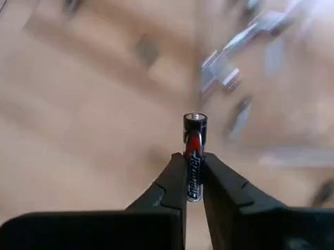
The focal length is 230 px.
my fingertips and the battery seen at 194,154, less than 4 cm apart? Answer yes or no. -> yes
